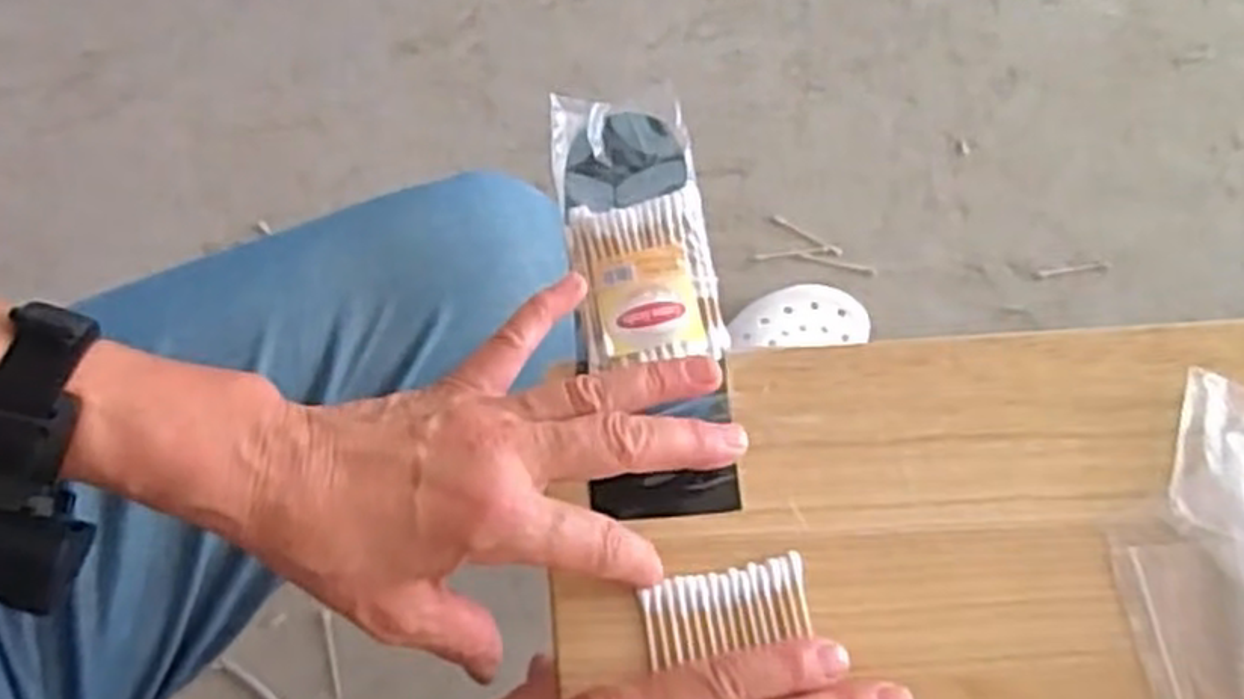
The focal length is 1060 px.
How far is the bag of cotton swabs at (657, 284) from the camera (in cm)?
45.0
